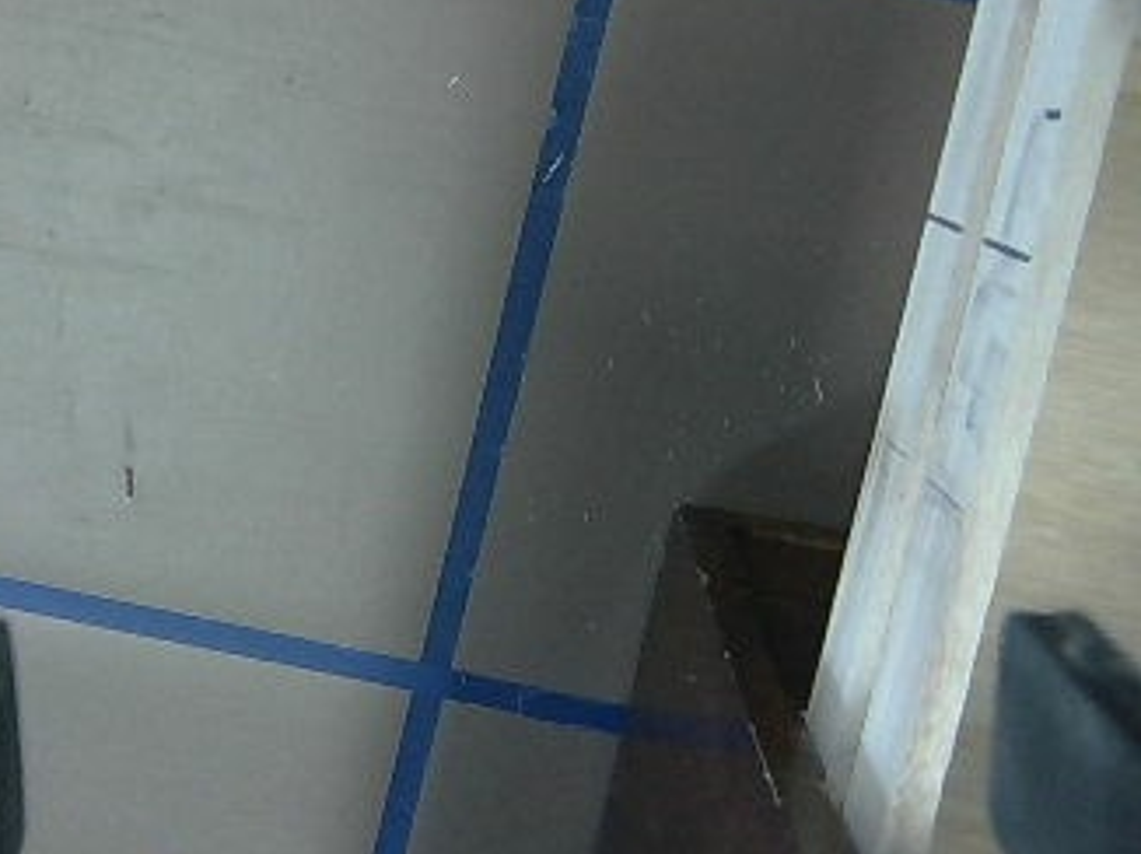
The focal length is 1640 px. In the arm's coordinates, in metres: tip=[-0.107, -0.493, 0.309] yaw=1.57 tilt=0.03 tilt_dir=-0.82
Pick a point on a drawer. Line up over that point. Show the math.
Drawer: at (1132, 456)
Spot straight below the gripper: (480, 129)
Gap right in the picture ≈ 0.130 m
Gap up in the picture ≈ -0.047 m
Picture right, in the arm's axes = (cos(yaw), sin(yaw)) = (cos(1.57), sin(1.57)) = (0.001, 1.000)
Picture up, in the arm's axes = (-sin(yaw), cos(yaw)) = (-1.000, 0.001)
Move = gap right · picture right + gap up · picture up = 0.130 · (0.001, 1.000) + (-0.047) · (-1.000, 0.001) = (0.047, 0.130) m
Target = tip + move = (-0.107, -0.493) + (0.047, 0.130) = (-0.060, -0.363) m
Distance to move = √(0.047² + 0.130²) = 0.138 m
Already lined up (within 0.02 m)? 0.138 ≥ 0.02, so no
